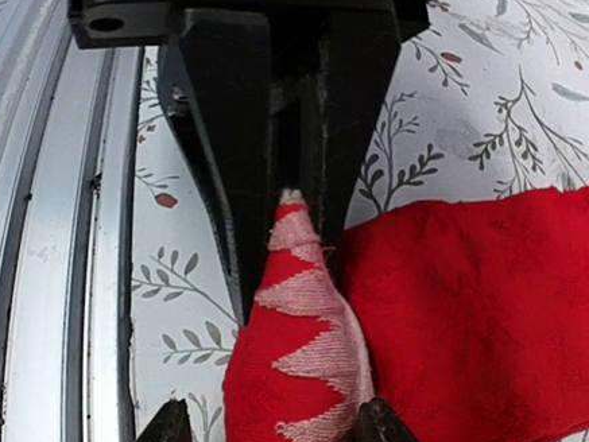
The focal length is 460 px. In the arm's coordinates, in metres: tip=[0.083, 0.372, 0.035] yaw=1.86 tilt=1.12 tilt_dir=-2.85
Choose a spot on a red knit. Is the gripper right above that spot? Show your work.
Red knit: at (522, 316)
Going straight down, the gripper lands at: (274, 418)
Gap right in the picture ≈ 0.074 m
Gap up in the picture ≈ 0.026 m
Picture right, in the arm's axes = (cos(yaw), sin(yaw)) = (cos(1.86), sin(1.86)) = (-0.285, 0.958)
Picture up, in the arm's axes = (-sin(yaw), cos(yaw)) = (-0.958, -0.285)
Move = gap right × picture right + gap up × picture up = 0.074 × (-0.285, 0.958) + 0.026 × (-0.958, -0.285) = (-0.046, 0.063) m
New position = tip + move = (0.083, 0.372) + (-0.046, 0.063) = (0.037, 0.435) m
Distance to move = √((-0.046)² + 0.063²) = 0.078 m
Lined up (within 0.02 m)? 0.078 ≥ 0.02, so no
